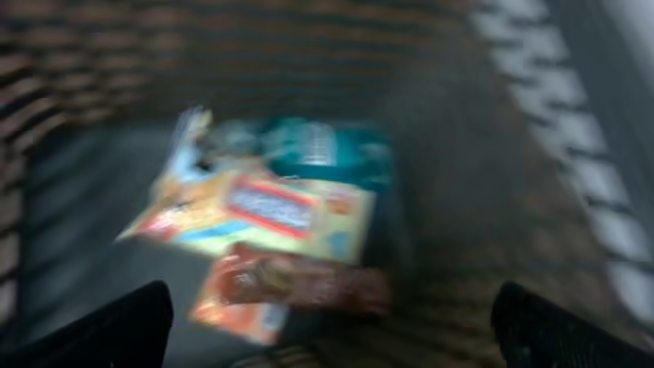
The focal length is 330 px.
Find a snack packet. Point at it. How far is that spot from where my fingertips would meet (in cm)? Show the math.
Where the fingertips would meet: at (326, 301), depth: about 9.5 cm
Snack packet: at (260, 276), depth: about 28.4 cm
Forward = object depth - fingertip depth = 28.4 - 9.5 = 18.9 cm
Right of the fingertips: about -5.9 cm
Down from the fingertips: about 4.5 cm
Straight-line distance = sqrt(forward^2 + right^2 + down^2) = sqrt(18.9^2 + (-5.9)^2 + 4.5^2) = 20.3 cm
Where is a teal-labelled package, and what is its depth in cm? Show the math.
Pixel: (317, 151)
Opposite edges: (263, 143), (390, 162)
Size in pixels = sqrt((390 - 263)^2 + (162 - 143)^2) = 128 px
Actual size: about 14.4 cm
Depth = focal length * actual size / size in pixels = 330 * 14.4 / 128 = 37.1 cm
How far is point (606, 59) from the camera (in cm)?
21.5
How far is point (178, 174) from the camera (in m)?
0.288
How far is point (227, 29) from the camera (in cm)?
24.8
